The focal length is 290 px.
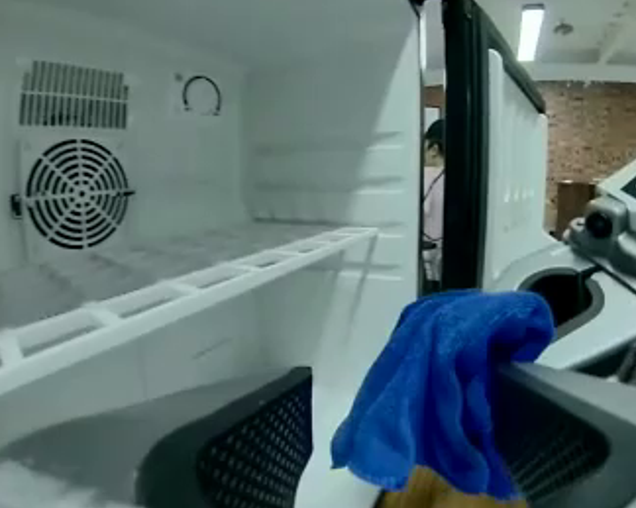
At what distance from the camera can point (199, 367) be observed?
325 millimetres

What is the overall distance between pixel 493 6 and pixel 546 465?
3.45 meters

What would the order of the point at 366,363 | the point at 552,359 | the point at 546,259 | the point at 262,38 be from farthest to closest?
the point at 366,363
the point at 262,38
the point at 546,259
the point at 552,359

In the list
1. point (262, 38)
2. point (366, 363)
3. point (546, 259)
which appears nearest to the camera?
point (546, 259)

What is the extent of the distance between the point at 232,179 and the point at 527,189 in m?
0.44

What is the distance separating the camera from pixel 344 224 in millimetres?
283

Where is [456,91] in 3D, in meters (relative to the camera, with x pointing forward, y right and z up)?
(0.209, 0.113, 0.140)

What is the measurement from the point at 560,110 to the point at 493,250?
3.86 m

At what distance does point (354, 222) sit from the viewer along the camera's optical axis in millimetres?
276

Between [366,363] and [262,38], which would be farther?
[366,363]

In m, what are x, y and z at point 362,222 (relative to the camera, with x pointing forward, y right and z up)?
(0.272, 0.040, 0.029)

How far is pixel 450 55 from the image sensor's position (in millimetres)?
204

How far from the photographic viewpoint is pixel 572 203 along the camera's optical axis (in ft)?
7.48

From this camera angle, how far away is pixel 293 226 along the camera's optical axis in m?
0.31

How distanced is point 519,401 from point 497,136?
0.806 ft

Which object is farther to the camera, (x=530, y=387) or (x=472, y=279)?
(x=472, y=279)

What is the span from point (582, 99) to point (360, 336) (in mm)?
4093

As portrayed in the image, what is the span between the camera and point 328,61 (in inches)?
10.00

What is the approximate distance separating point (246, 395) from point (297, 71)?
29.8 cm

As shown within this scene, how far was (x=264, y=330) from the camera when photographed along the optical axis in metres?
0.39

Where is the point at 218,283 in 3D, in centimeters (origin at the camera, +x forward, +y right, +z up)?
(13.5, -4.4, -1.3)

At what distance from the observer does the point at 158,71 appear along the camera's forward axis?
241mm

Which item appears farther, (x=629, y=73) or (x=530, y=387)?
(x=629, y=73)
